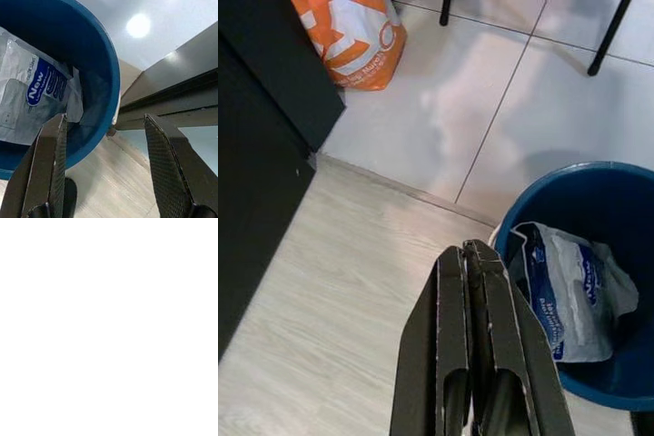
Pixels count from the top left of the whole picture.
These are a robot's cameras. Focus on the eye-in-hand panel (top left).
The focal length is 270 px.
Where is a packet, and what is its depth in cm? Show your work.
Position in the image: (5, 94)
Edge pixels: (0, 140), (28, 43)
Apparent span = √((28 - 0)² + (140 - 43)²) = 101 px
Actual span ≈ 18.3 cm
Depth = focal length × actual span / apparent span = 270 × 18.3 / 101 = 48.9 cm
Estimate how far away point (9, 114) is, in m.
0.478
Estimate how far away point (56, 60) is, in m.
0.603
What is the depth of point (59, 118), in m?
0.107
